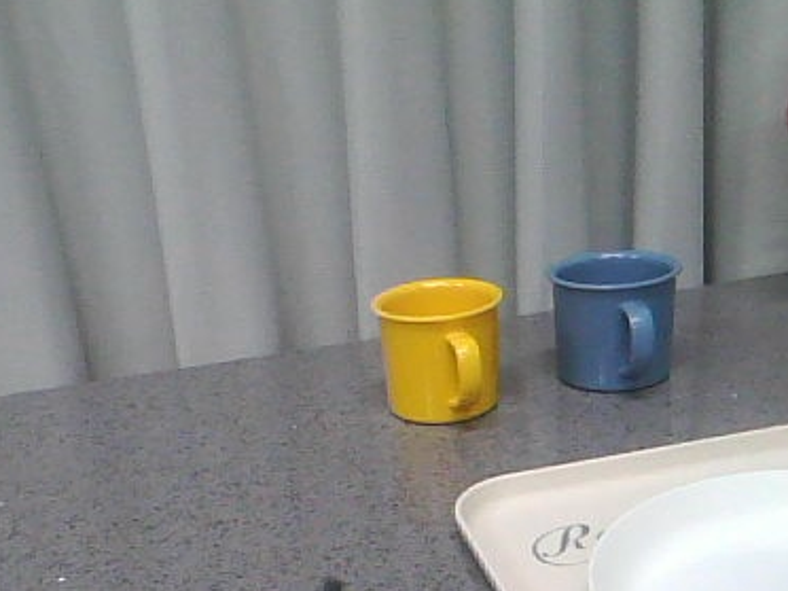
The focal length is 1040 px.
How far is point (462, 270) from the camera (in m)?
0.792
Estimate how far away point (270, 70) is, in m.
0.711
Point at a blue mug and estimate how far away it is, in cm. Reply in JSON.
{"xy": [613, 295], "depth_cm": 60.6}
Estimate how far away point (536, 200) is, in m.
0.763
